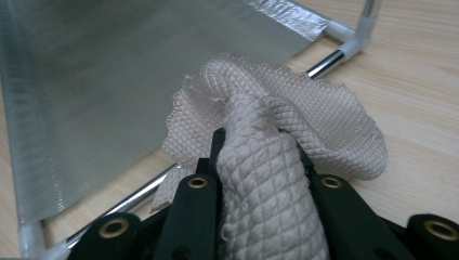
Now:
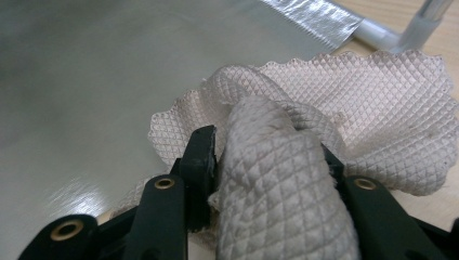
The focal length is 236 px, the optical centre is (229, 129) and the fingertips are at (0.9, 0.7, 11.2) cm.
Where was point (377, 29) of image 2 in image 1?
[340, 27]
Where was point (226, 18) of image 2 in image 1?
[232, 25]
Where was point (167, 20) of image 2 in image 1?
[186, 27]
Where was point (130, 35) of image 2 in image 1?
[159, 39]
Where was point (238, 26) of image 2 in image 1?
[241, 30]
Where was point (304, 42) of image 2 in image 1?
[290, 38]
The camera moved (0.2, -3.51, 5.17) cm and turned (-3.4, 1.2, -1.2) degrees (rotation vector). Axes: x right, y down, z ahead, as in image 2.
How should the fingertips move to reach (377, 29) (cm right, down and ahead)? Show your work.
Match in image 1: (340, 27)
Lens distortion: small
Without the rotation = (340, 27) rotated by (3.4, -1.2, 1.2) degrees = (339, 13)
Disparity in x = 339 - 377 = -38 px
Pixels from centre = 339 - 229 = 110 px
Depth = (focal length * move right - pixels from centre * move ahead) / disparity = (236 * 0.2 - 110 * 5.17) / (-38) = (47.2 - 568.7) / (-38) = -521.5 / (-38) = 13.7 cm
Right of the camera = (x - centre x) * depth / focal length = (377 - 229) * 13.7 / 236 = 8.6 cm
Down from the camera = (y - centre y) * depth / focal length = (29 - 129) * 13.7 / 236 = -5.8 cm
From the fingertips = (right, down, depth) - fingertips = (8.6, -5.8, 13.7) - (0.9, 0.7, 11.2) = (7.7, -6.5, 2.5) cm
If I closed now, would that point be between the fingertips? no
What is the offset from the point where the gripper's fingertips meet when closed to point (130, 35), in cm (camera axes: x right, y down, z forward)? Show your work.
Match in image 1: (159, 39)
Lens distortion: small
Without the rotation = (159, 39) rotated by (3.4, -1.2, 1.2) degrees = (154, 20)
Disparity in x = 154 - 130 = 24 px
Pixels from centre = 154 - 229 = -75 px
Depth = (focal length * move right - pixels from centre * move ahead) / disparity = (236 * 0.2 - (-75) * 5.17) / 24 = (47.2 - (-387.75)) / 24 = 434.95 / 24 = 18.1 cm
Right of the camera = (x - centre x) * depth / focal length = (130 - 229) * 18.1 / 236 = -7.6 cm
Down from the camera = (y - centre y) * depth / focal length = (35 - 129) * 18.1 / 236 = -7.2 cm
From the fingertips = (right, down, depth) - fingertips = (-7.6, -7.2, 18.1) - (0.9, 0.7, 11.2) = (-8.5, -7.9, 6.9) cm
If I closed now, would that point be between the fingertips? no
